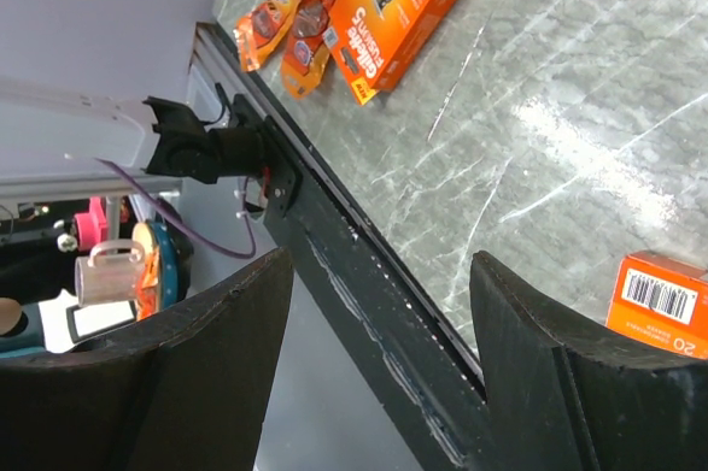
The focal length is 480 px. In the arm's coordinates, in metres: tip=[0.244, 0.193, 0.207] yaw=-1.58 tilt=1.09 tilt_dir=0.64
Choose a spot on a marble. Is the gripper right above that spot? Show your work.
Marble: pixel (577, 124)
Where the gripper would land: (643, 212)
Gap right in the picture ≈ -0.042 m
Gap up in the picture ≈ 0.053 m
Picture right, in the arm's axes = (cos(yaw), sin(yaw)) = (cos(-1.58), sin(-1.58)) = (-0.009, -1.000)
Picture up, in the arm's axes = (-sin(yaw), cos(yaw)) = (1.000, -0.009)
Move = gap right × picture right + gap up × picture up = -0.042 × (-0.009, -1.000) + 0.053 × (1.000, -0.009) = (0.053, 0.042) m
Goal = tip + move = (0.244, 0.193) + (0.053, 0.042) = (0.297, 0.235) m
Length of the move = √(0.053² + 0.042²) = 0.068 m
Lined up (within 0.02 m)? 0.068 ≥ 0.02, so no
